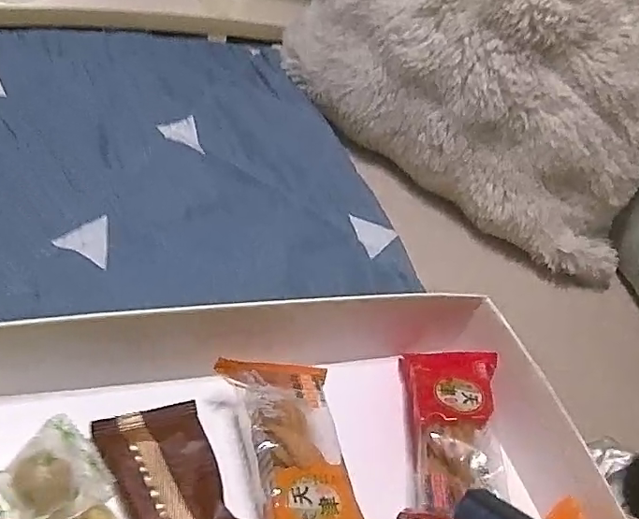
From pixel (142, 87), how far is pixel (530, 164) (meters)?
0.312
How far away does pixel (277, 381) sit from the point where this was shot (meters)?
0.345
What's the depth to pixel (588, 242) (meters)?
0.590
